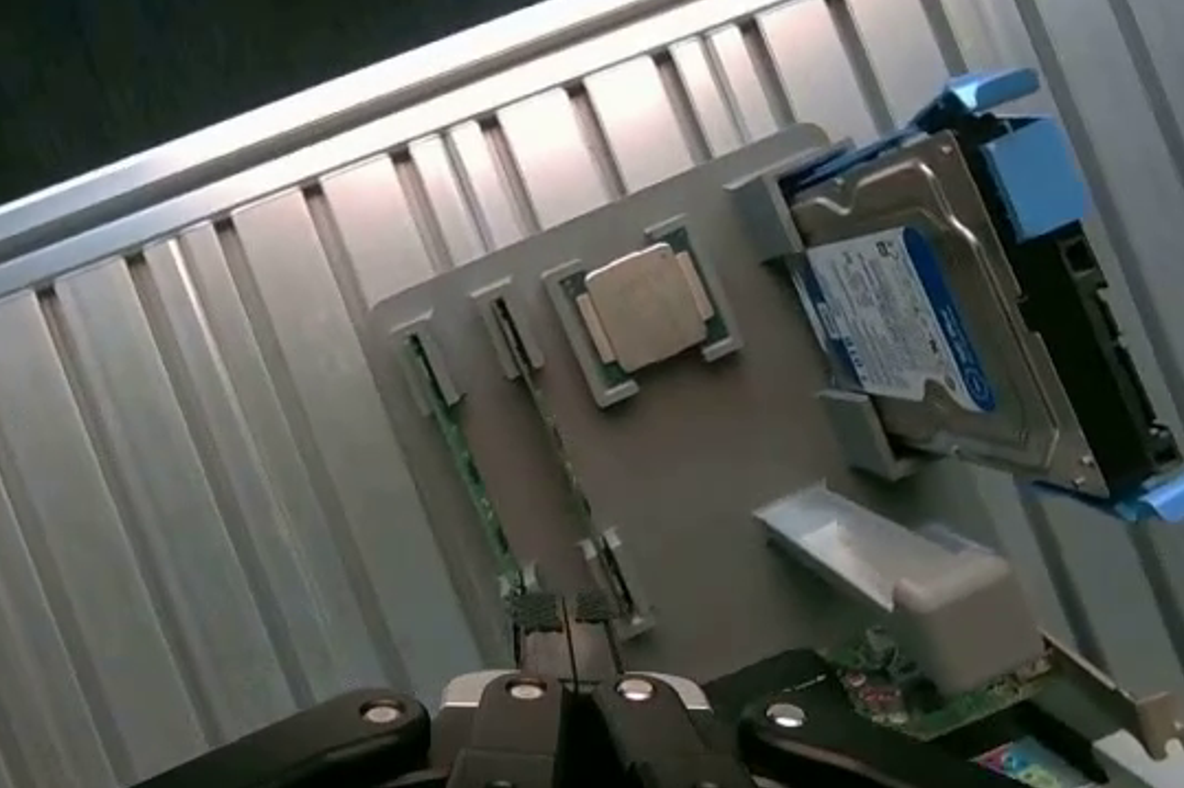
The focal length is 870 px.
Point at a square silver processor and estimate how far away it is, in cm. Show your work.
Position in the image: (644, 310)
Endpoints: (589, 333), (700, 281)
Size in pixels = √((700 − 589)² + (333 − 281)²) = 123 px
Actual size ≈ 4.9 cm
Depth = focal length × actual size / size in pixels = 870 × 4.9 / 123 = 34.7 cm
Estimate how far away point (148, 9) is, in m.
1.21
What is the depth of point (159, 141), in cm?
119.7
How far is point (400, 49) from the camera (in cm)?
122.2
